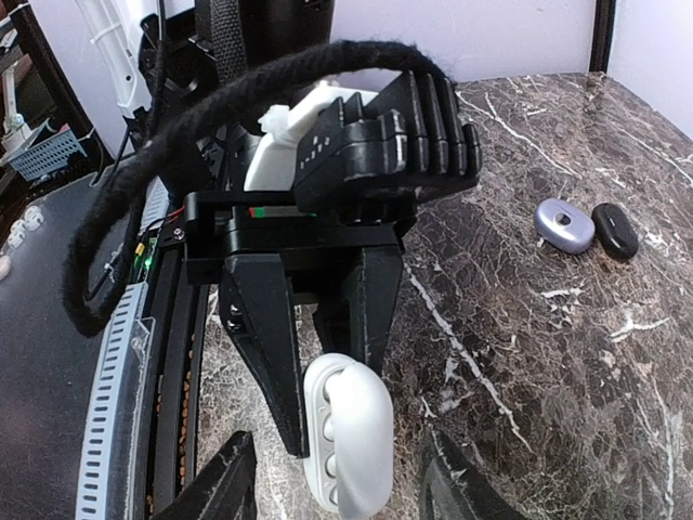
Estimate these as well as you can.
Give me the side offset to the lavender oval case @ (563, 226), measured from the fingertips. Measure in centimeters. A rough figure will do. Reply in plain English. The left-right offset of the lavender oval case @ (563, 226) with respect to the end effector is 20 centimeters to the right.
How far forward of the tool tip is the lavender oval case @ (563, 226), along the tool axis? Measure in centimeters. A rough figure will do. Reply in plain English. Looking down the gripper's axis, the fingertips are behind the lavender oval case @ (563, 226) by 21 centimeters.
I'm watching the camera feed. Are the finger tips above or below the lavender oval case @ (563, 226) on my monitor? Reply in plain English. In the photo, the finger tips are below the lavender oval case @ (563, 226).
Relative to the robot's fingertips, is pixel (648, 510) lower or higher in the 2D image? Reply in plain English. In the 2D image, pixel (648, 510) appears lower than the robot's fingertips.
